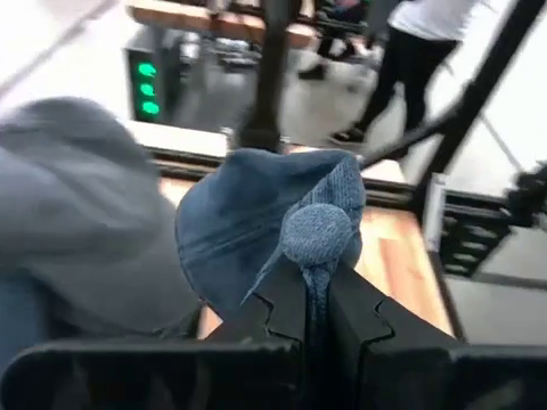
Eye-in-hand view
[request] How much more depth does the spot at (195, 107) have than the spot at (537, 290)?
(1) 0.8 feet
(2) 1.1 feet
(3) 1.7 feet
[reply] 3
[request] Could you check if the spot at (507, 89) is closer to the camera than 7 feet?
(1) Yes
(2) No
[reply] 2
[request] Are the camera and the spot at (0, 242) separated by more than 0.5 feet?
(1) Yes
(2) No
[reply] 1
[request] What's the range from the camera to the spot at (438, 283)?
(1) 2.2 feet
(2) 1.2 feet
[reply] 1
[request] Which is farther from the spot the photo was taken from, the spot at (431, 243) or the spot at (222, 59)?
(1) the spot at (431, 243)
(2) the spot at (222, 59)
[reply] 2
